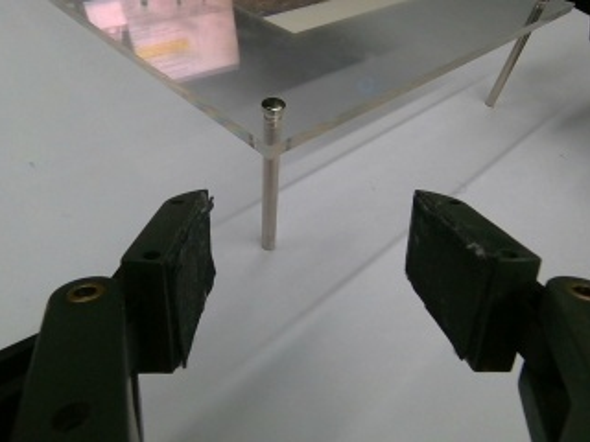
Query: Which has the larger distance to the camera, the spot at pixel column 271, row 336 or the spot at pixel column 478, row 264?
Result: spot at pixel column 271, row 336
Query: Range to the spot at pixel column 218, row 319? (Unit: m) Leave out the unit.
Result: 0.154
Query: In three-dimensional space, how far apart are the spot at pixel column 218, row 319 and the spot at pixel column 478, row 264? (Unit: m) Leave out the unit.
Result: 0.105
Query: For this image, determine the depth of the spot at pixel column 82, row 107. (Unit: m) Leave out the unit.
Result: 0.206
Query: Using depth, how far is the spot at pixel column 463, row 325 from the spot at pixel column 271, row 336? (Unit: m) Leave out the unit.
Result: 0.089
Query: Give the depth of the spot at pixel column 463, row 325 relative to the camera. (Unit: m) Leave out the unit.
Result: 0.080
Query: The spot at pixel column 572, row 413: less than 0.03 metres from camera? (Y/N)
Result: N
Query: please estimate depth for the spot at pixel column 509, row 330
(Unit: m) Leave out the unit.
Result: 0.075
